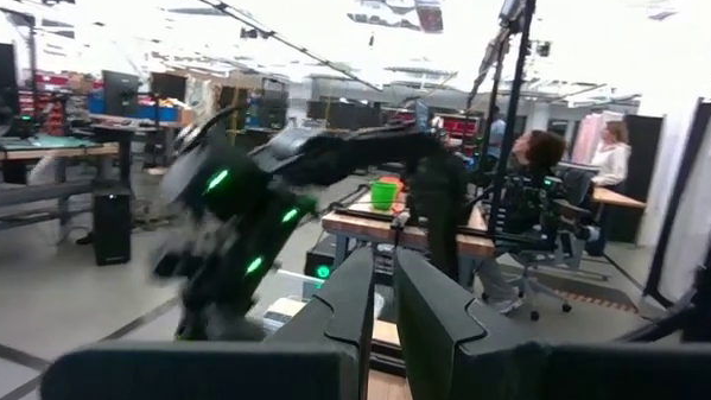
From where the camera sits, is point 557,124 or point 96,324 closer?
point 96,324

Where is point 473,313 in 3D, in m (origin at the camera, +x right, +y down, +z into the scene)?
(0.021, 0.020, 0.068)

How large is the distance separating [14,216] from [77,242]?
0.51 metres

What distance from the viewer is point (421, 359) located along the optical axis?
78mm

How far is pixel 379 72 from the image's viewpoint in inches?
223.01

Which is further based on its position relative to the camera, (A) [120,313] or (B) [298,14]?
(B) [298,14]

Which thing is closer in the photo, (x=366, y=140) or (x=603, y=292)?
(x=366, y=140)

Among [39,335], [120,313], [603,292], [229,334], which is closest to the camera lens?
[229,334]

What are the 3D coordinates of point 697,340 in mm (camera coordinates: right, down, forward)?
(509, 209, 572)

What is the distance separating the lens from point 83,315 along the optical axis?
2348mm

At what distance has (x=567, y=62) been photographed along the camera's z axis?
17.440 ft

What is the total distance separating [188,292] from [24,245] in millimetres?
3972

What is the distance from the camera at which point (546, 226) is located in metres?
1.78

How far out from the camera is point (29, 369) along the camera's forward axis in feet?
5.95

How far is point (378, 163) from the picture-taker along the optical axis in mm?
472

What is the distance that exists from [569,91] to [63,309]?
19.827ft

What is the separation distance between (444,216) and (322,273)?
5.906 ft

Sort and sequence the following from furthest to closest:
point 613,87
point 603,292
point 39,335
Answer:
point 613,87, point 603,292, point 39,335

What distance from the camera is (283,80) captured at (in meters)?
5.71

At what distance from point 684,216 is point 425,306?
398.7 centimetres

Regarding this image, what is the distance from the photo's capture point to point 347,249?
6.252ft

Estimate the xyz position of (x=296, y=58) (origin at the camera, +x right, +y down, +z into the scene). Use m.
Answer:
(-0.881, -2.087, 5.670)

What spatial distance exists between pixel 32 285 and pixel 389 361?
301.0cm
